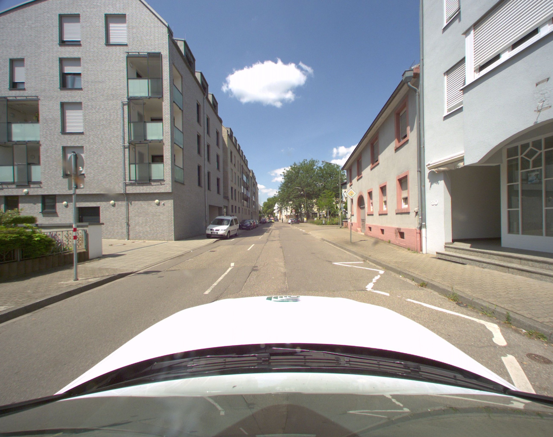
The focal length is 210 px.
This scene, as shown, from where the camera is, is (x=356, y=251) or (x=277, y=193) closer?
(x=356, y=251)

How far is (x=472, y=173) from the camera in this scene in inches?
294

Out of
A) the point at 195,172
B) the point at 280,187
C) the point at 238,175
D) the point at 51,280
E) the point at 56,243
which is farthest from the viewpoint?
the point at 280,187

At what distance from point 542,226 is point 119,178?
20.3 meters

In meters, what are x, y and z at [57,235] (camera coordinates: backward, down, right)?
(-7.07, 0.60, -7.63)

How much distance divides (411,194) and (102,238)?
12725 mm

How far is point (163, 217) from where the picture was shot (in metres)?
14.0

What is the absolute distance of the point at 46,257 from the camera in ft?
20.9

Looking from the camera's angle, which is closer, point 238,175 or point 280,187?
point 238,175

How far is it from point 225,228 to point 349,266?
1153 cm

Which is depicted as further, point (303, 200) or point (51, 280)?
point (303, 200)

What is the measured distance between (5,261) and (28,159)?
16098 mm

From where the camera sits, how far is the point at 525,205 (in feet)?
18.0

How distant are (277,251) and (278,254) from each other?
77 centimetres

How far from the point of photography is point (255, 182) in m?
69.4

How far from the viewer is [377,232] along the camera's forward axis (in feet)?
41.8

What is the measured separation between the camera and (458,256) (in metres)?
5.90

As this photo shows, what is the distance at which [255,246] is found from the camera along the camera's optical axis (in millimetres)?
11335

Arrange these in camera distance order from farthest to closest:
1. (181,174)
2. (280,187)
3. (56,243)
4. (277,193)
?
(277,193)
(280,187)
(181,174)
(56,243)

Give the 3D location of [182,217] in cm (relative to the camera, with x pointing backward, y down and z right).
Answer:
(-1541, 2, -726)

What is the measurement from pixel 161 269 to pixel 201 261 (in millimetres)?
1438

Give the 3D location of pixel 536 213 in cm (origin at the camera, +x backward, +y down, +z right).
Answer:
(-530, -9, 656)

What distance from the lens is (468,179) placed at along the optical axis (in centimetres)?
743
